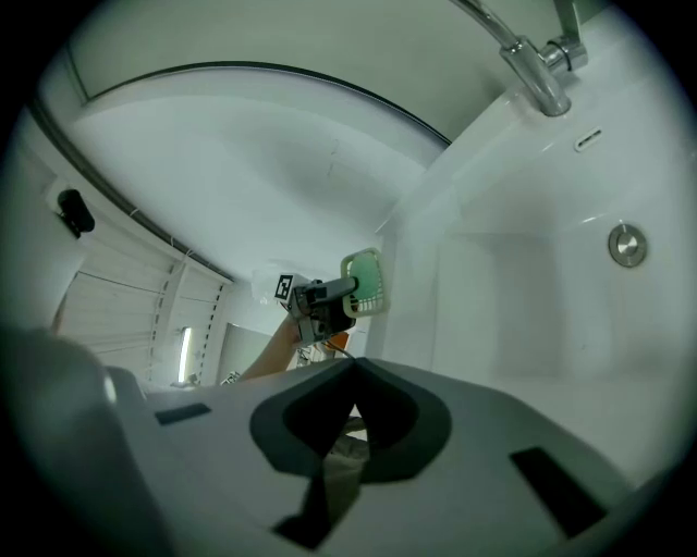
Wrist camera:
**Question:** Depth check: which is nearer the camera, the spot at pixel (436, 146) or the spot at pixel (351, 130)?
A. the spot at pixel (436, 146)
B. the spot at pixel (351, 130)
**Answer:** B

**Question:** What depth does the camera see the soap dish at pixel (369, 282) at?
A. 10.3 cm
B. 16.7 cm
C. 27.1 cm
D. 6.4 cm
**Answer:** C

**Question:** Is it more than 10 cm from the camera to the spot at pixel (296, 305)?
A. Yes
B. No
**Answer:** A

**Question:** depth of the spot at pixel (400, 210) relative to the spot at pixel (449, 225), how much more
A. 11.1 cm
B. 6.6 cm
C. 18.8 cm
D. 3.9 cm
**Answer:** A

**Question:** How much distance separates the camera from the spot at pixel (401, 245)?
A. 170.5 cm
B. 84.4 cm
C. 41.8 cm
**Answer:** C

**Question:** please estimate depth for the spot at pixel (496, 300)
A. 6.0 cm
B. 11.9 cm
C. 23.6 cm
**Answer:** C

